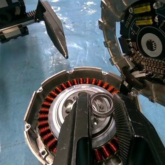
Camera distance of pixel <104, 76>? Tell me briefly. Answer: About 13.5 centimeters.
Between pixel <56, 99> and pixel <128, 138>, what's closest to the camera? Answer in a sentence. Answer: The closer one is pixel <128, 138>.
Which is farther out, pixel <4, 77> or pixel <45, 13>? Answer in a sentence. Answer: Pixel <4, 77> is the more distant one.
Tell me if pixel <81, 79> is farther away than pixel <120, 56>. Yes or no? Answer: Yes.
